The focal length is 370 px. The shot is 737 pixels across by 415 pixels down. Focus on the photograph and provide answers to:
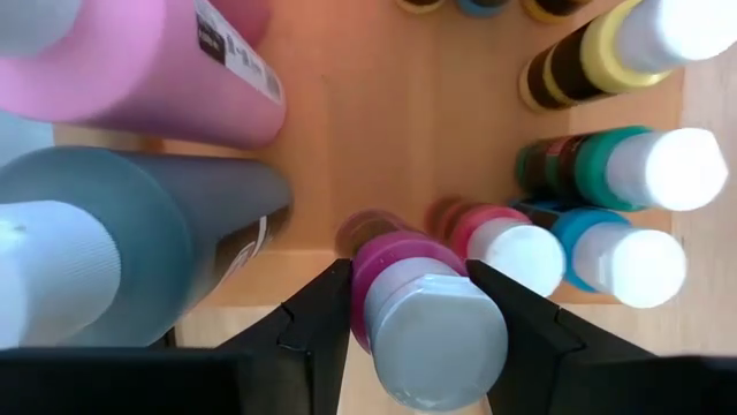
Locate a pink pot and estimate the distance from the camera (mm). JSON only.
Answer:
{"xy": [428, 314], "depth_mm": 73}

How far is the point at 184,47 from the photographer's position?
0.087 meters

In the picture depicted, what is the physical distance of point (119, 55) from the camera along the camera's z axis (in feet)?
0.247

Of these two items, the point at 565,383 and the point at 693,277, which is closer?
the point at 565,383

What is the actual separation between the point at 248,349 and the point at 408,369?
3.2 cm

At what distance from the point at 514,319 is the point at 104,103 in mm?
95

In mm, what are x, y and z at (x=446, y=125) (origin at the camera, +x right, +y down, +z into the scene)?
(43, -49, 214)

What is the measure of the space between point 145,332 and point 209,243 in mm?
25

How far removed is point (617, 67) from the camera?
0.137m

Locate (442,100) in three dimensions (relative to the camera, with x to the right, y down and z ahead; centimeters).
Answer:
(4.0, -6.3, 21.2)

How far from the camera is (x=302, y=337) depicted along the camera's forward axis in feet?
0.204

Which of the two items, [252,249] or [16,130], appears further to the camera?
[16,130]

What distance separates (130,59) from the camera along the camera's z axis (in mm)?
76

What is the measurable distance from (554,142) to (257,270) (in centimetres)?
17.7

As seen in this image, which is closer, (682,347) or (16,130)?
(16,130)

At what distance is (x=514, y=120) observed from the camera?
0.214 meters

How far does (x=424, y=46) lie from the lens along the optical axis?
0.682ft

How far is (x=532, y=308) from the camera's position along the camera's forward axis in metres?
0.074
